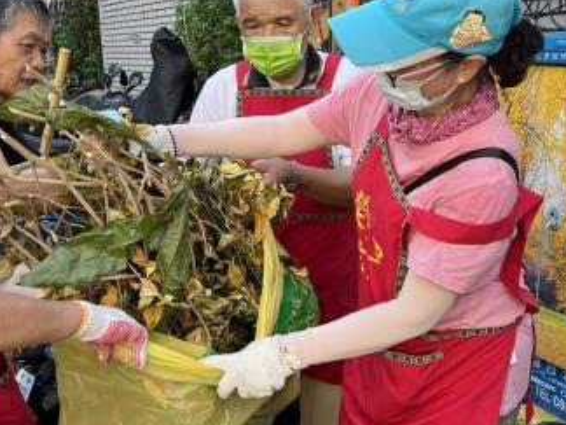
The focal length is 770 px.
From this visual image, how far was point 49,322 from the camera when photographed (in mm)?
1553

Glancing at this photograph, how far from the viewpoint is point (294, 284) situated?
1.99 metres

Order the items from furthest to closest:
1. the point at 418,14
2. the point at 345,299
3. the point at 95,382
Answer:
the point at 345,299, the point at 95,382, the point at 418,14

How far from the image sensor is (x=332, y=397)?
8.65ft

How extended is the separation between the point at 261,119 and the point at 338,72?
569 millimetres

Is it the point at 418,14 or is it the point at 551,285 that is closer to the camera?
the point at 418,14

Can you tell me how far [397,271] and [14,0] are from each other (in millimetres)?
1478

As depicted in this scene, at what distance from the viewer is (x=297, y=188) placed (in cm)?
240

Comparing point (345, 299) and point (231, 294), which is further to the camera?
point (345, 299)

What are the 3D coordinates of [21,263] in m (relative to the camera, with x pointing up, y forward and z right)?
(-0.13, 1.87, -0.64)

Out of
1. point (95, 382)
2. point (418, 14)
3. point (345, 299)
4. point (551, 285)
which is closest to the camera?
point (418, 14)

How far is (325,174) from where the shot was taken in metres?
2.39

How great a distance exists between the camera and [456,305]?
1706 mm

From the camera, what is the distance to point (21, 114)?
1.89 meters

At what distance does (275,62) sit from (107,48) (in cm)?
1215

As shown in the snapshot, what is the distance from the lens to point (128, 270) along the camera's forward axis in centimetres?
178

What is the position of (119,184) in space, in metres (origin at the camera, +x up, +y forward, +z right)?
(0.07, 1.87, -0.40)

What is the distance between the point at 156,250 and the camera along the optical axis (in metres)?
1.78

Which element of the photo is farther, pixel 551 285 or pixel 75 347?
pixel 551 285

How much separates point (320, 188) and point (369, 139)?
1.78ft

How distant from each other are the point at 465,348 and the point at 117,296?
79 cm

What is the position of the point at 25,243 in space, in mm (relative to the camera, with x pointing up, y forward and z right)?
(-79, 1910, -648)

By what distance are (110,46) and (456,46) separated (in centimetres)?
1293
